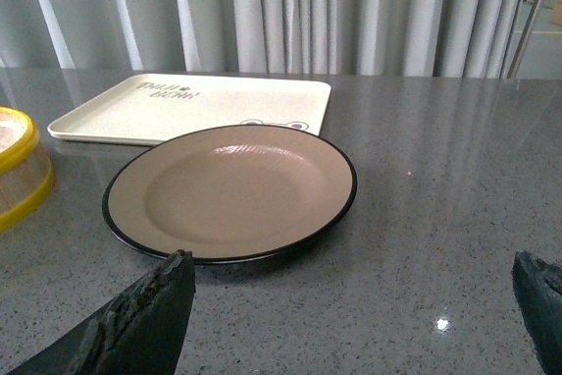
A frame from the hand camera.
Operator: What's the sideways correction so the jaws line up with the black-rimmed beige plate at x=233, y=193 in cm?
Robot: Should be 8.9 centimeters to the left.
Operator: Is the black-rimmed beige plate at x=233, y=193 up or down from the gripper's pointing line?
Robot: It's down.
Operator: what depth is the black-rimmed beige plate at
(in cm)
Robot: The depth is 39.2 centimeters.
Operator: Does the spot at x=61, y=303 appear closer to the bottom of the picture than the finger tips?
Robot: Yes.
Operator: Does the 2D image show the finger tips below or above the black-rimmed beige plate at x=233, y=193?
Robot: In the 2D image, the finger tips are below the black-rimmed beige plate at x=233, y=193.
